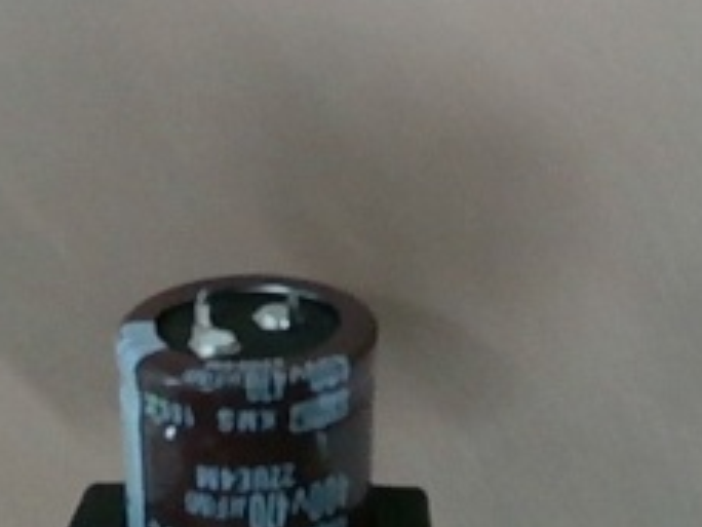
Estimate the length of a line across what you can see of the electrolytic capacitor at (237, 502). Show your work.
Real size ≈ 2.8 cm
Edges: (127, 502), (364, 502)
Size in pixels = 364 - 127 = 237 px
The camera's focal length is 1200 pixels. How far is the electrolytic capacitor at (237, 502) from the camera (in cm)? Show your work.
Distance = focal length × real size / size in pixels = 1200 × 2.8 / 237 = 14.2 cm
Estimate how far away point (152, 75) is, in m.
0.174
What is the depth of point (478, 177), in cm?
16.9
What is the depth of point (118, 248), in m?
0.182
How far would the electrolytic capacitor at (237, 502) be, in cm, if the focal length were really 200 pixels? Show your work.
Distance = focal length × real size / size in pixels = 200 × 2.8 / 237 = 2.4 cm
